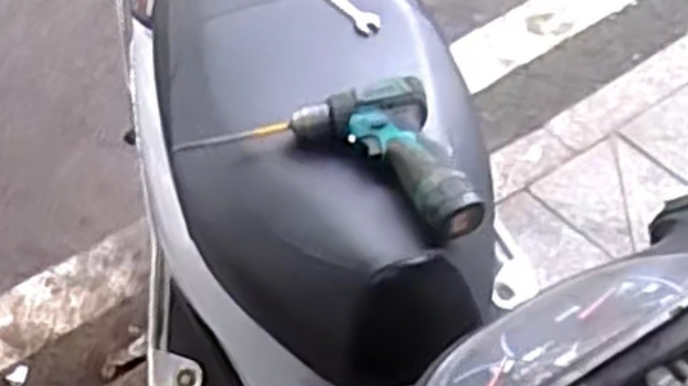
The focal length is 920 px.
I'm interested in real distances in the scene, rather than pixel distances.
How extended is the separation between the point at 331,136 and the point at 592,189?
1166 millimetres

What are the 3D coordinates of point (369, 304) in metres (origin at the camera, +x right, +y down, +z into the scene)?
(0.025, 0.108, 0.893)

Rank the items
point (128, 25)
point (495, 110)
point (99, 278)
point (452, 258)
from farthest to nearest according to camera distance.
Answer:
point (495, 110), point (99, 278), point (128, 25), point (452, 258)

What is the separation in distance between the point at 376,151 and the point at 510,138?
1104 millimetres

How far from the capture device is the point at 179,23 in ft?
3.48

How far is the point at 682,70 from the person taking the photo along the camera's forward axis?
84.80 inches

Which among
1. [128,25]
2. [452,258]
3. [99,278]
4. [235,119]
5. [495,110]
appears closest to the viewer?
[452,258]

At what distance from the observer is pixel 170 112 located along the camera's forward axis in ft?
3.36

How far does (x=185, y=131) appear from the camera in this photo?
39.56 inches

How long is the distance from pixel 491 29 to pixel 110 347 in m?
1.15

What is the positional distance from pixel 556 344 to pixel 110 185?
150.5 cm

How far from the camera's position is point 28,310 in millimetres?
1667

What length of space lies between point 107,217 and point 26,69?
17.87 inches

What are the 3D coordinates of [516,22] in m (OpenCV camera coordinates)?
(0.404, -0.401, 2.201)

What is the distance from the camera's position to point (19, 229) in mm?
1792

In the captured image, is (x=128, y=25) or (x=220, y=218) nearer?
(x=220, y=218)

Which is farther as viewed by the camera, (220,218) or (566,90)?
(566,90)

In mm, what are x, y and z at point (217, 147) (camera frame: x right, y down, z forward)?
(-135, -49, 977)

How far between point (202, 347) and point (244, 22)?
0.42 m

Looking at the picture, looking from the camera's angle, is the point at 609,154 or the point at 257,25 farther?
the point at 609,154

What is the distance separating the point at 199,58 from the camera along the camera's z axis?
40.43 inches

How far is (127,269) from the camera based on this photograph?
1751 mm

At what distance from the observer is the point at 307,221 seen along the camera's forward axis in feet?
3.02
